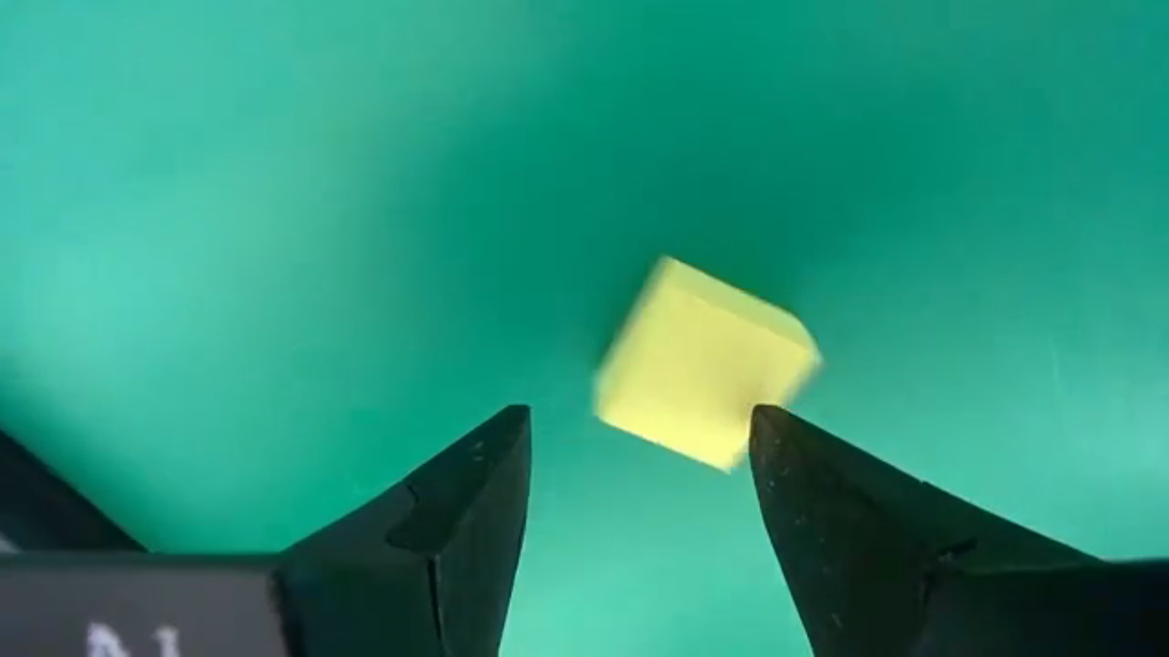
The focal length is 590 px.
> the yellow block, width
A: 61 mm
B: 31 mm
B
